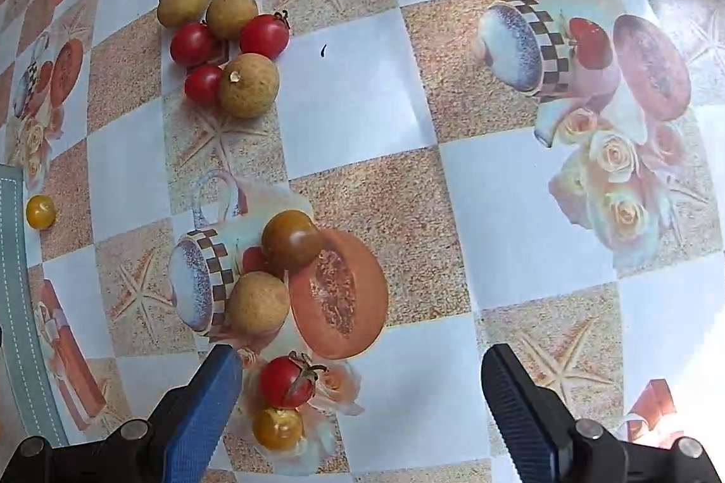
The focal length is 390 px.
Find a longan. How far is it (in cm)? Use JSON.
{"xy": [256, 302], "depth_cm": 14.0}
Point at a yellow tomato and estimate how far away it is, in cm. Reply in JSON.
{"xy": [278, 429], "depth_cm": 14.5}
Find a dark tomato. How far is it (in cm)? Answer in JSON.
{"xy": [292, 238], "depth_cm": 14.1}
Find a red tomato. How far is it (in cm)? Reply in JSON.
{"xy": [287, 382], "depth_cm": 14.3}
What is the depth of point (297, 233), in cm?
14.1
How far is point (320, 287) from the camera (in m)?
0.158
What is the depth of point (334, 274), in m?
0.156
